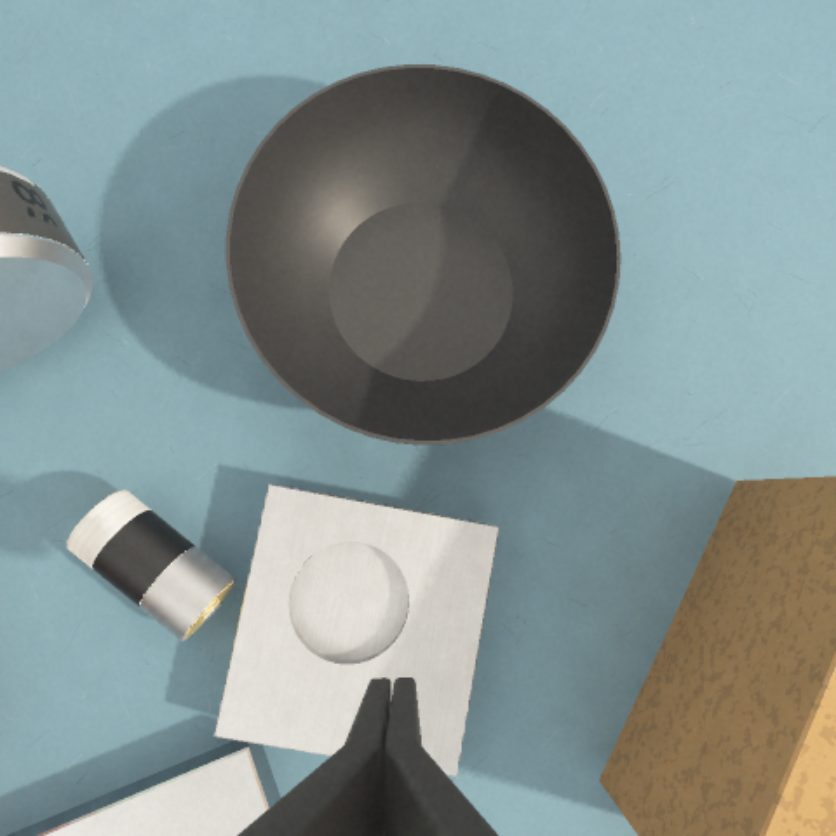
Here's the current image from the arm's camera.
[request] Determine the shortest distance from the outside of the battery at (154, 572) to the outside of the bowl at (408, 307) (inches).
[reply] 2.6 inches
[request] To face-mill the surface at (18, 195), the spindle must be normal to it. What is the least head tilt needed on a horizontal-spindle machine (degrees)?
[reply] 20 degrees
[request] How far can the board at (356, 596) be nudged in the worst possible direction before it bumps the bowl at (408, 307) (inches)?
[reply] 1.0 inches
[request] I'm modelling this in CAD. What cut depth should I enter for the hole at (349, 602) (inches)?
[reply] 0.2 inches
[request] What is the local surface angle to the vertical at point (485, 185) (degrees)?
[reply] 45 degrees
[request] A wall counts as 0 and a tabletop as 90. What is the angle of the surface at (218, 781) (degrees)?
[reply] 90 degrees
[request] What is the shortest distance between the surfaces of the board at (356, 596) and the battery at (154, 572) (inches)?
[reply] 0.2 inches
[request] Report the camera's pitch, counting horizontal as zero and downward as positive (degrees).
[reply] 83 degrees
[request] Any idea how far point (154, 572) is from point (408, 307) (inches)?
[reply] 5.1 inches
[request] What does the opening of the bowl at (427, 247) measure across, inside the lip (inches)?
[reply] 4.9 inches
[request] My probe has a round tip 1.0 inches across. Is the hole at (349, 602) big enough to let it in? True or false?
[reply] true
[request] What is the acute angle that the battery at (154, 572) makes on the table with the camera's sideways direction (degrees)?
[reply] 39 degrees
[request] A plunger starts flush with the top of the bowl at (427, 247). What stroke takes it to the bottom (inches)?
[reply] 1.7 inches
